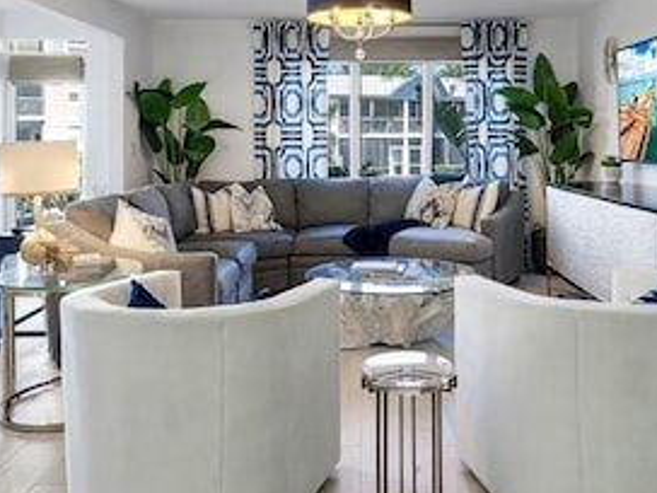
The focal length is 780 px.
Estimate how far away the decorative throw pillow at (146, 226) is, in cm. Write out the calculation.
Endpoints: (108, 239), (174, 239)
Physical size ~ 38.6 cm
Size in pixels = 174 - 108 = 66 px
Depth = focal length * physical size / size in pixels = 780 * 38.6 / 66 = 456.2 cm
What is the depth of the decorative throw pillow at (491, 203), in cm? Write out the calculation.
Endpoints: (494, 181), (480, 231)
Physical size ~ 42.3 cm
Size in pixels = sqrt((494 - 480)**2 + (231 - 181)**2) = 52 px
Depth = focal length * physical size / size in pixels = 780 * 42.3 / 52 = 634.5 cm
